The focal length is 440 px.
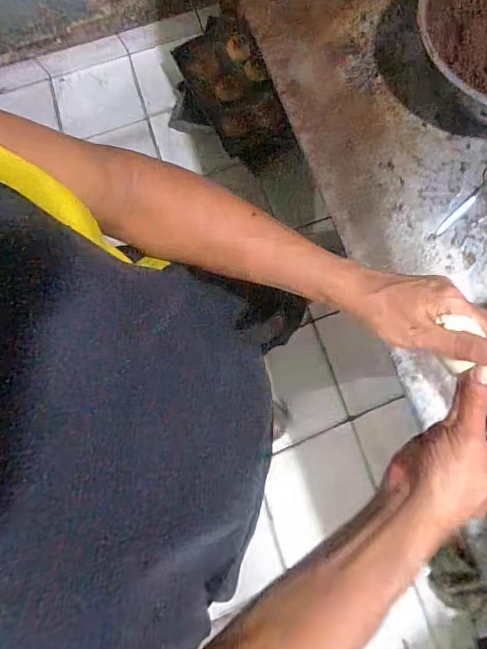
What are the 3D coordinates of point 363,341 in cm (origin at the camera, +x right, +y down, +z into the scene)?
(37.7, 3.5, 134.7)

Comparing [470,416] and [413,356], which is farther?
[413,356]

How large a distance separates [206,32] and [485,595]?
1.574 m

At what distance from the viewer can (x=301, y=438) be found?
4.624 ft

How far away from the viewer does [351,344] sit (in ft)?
4.450

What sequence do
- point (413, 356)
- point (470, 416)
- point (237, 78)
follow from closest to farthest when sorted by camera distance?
point (470, 416) → point (413, 356) → point (237, 78)

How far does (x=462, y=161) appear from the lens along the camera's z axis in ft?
2.103

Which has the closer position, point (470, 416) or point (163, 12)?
point (470, 416)

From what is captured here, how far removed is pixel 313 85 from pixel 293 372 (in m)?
0.894

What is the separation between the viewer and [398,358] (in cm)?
66.0

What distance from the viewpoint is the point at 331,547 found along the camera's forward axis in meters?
0.383

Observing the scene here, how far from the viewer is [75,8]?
4.532 feet

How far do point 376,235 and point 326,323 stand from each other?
0.701 metres

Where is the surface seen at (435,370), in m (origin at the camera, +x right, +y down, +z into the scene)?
(0.282, 0.060, 0.631)

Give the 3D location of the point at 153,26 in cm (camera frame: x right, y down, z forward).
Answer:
(-33.1, -107.8, 144.7)

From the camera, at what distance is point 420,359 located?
2.106 feet

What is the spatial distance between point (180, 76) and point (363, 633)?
1564 mm

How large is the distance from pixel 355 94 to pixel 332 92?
43mm

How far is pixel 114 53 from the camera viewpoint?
1.581m

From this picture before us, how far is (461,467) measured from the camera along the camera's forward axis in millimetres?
345

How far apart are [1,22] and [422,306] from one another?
1727 mm

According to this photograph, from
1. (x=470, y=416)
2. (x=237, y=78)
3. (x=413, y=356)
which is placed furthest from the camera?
(x=237, y=78)
